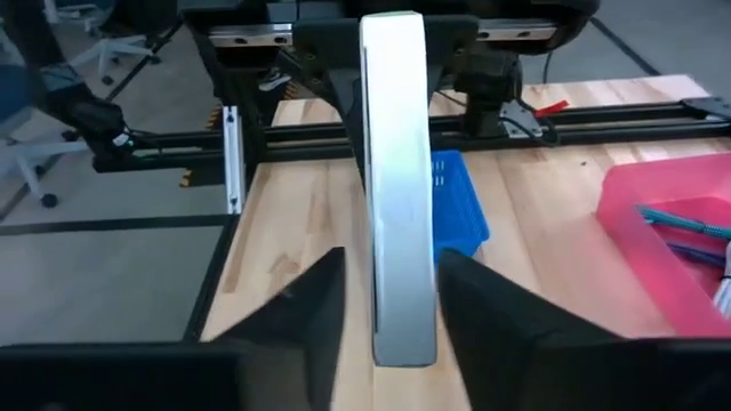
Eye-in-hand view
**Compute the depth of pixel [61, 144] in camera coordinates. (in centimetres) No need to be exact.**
About 207 cm.

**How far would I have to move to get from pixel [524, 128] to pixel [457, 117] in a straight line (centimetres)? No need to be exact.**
Roughly 11 cm.

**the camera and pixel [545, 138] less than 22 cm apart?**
no

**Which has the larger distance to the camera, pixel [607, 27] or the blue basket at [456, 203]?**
That would be pixel [607, 27].

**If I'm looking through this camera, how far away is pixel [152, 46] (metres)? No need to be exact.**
About 3.12 m from the camera.

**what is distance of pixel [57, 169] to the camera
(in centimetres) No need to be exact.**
Pixel [57, 169] sits about 207 cm away.

